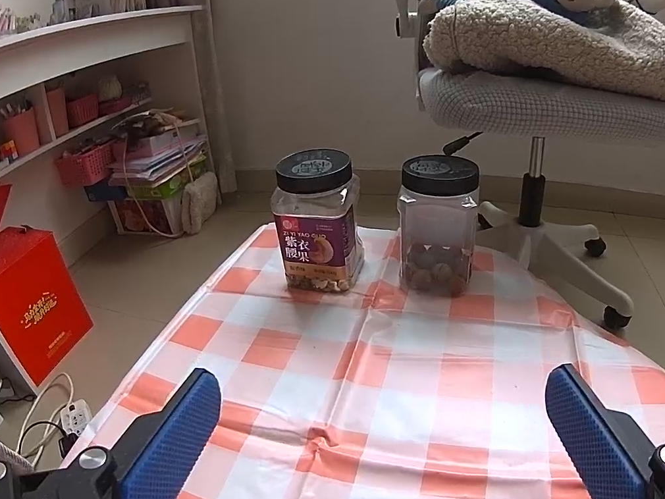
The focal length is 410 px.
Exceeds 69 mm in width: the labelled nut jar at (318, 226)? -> yes
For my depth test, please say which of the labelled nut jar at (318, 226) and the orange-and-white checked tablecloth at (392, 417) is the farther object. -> the labelled nut jar
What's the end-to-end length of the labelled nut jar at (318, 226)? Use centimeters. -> roughly 18.8 cm
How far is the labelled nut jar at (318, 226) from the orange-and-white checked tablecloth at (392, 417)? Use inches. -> roughly 9.4 in
